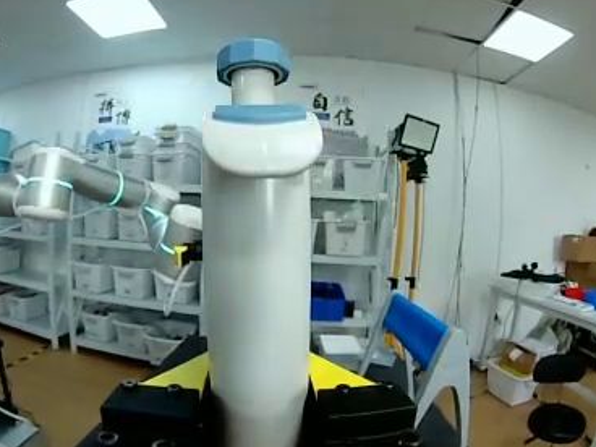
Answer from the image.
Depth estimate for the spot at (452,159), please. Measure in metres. Somewhere near 2.76 metres.
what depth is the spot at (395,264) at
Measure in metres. Around 2.08 metres.
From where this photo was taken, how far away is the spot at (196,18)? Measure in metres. The depth is 2.14 metres.
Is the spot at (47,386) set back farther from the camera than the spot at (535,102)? no
